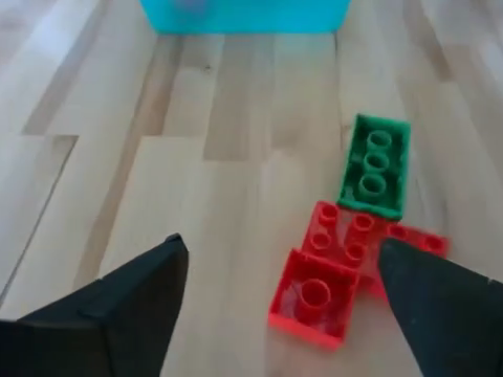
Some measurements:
Operator: Q: lateral offset of the red blocks near (321, 283) from the end effector's fingertips.
Robot: For the red blocks near (321, 283): 19 mm right.
Operator: What distance is the green block near (374, 161) from the robot's fingertips?
Robot: My estimate: 99 mm.
Operator: how far till the fingertips are even with the red blocks near (321, 283)
Robot: That'd be 30 mm.
